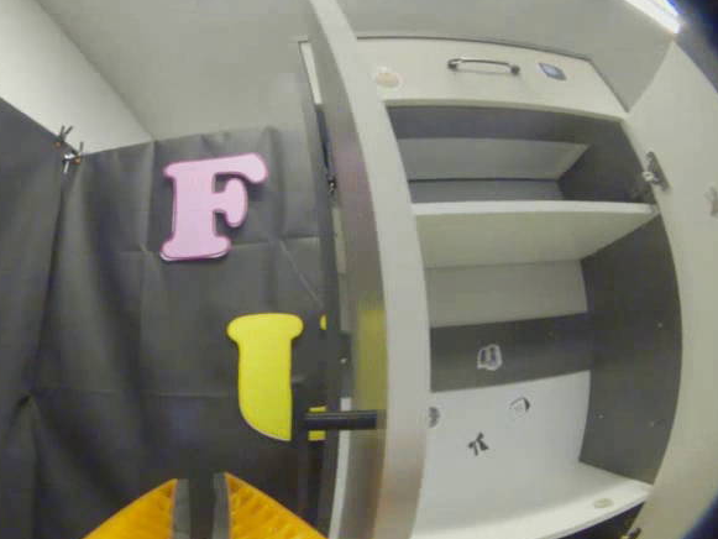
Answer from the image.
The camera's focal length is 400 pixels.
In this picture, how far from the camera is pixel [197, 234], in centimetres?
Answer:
96.1 centimetres.
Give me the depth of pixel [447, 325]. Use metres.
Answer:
0.703 metres.
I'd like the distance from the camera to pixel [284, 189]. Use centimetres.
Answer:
104.2 centimetres.
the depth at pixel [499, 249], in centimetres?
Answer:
62.5 centimetres.
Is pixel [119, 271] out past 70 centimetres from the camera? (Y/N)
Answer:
Y.
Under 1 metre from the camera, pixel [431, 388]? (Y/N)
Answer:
Y.
